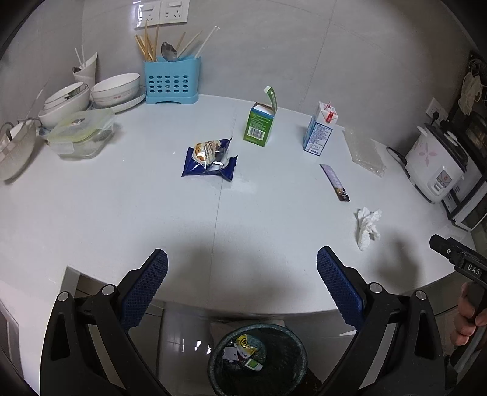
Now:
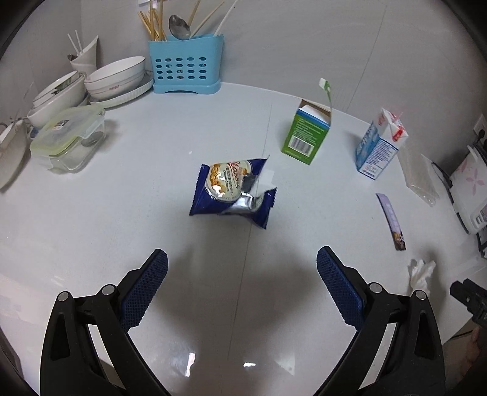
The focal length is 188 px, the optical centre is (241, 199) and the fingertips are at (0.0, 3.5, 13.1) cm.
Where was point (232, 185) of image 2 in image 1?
[209, 155]
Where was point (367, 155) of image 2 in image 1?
[309, 137]
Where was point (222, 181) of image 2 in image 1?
[203, 153]
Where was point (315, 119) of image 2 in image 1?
[263, 113]
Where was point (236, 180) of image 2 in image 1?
[211, 151]
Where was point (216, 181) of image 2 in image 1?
[199, 153]
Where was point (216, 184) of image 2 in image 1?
[199, 154]
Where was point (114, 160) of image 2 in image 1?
[121, 150]
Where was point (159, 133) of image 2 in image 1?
[155, 131]
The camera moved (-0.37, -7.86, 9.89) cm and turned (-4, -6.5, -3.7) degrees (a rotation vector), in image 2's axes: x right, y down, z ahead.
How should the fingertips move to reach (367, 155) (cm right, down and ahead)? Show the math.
Match in image 1: (309, 137)
Lens distortion: significant, but it mostly cancels in the depth
Without the rotation = (309, 137) rotated by (4, 6.5, 3.7) degrees = (341, 124)
Parallax in y = 124 - 155 = -31 px
Pixels from centre = 124 - 199 = -75 px
Depth = (focal length × move down - pixels from centre × move ahead) / parallax = (188 × (-7.86) - (-75) × 9.89) / (-31) = (-1477.68 - (-741.75)) / (-31) = -735.93 / (-31) = 23.7 cm
Right of the camera ≈ 19.4 cm
Down from the camera ≈ -6.9 cm
From the fingertips = (right, down, depth) - fingertips = (19.4, -6.9, 23.7) - (0.0, 3.5, 13.1) = (19.4, -10.4, 10.6) cm
Between the fingers? no
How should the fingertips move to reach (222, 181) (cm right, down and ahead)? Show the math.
Match in image 1: (203, 153)
Lens distortion: too large to triangulate
Depth ≈ 18.7 cm
Right of the camera = (x - centre x) × depth / focal length = (222 - 241) × 18.7 / 188 = -1.9 cm
Down from the camera = (y - centre y) × depth / focal length = (181 - 199) × 18.7 / 188 = -1.8 cm
From the fingertips = (right, down, depth) - fingertips = (-1.9, -1.8, 18.7) - (0.0, 3.5, 13.1) = (-1.9, -5.3, 5.6) cm
Between the fingers? no
